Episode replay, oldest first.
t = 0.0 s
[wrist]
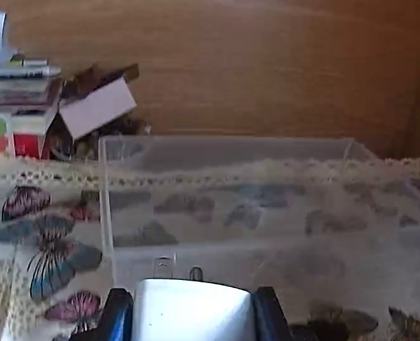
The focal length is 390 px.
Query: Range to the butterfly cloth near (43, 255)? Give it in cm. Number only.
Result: 27.4
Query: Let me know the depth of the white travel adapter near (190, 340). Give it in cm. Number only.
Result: 9.8
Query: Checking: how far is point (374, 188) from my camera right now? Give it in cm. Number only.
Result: 35.2
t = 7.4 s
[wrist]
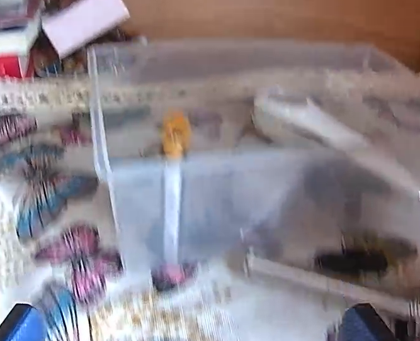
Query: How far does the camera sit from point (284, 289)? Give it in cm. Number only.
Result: 19.9
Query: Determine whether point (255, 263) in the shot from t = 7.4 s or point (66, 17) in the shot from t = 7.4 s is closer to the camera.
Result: point (255, 263) in the shot from t = 7.4 s
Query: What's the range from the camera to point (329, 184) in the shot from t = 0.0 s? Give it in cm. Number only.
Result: 43.9
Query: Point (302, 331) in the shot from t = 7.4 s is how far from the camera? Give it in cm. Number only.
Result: 17.8
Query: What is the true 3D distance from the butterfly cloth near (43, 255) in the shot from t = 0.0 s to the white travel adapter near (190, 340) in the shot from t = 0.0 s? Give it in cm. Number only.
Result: 21.5
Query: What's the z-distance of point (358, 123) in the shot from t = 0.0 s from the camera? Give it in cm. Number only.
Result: 53.7
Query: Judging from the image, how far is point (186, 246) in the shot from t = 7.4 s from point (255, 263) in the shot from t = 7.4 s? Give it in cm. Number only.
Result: 4.3
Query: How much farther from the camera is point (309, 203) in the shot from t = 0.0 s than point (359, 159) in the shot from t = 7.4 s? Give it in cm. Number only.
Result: 13.9
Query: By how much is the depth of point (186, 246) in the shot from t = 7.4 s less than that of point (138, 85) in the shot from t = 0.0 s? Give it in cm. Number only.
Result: 24.1
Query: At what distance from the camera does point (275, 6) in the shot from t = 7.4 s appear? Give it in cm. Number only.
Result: 41.9
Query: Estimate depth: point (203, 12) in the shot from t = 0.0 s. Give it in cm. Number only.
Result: 41.8
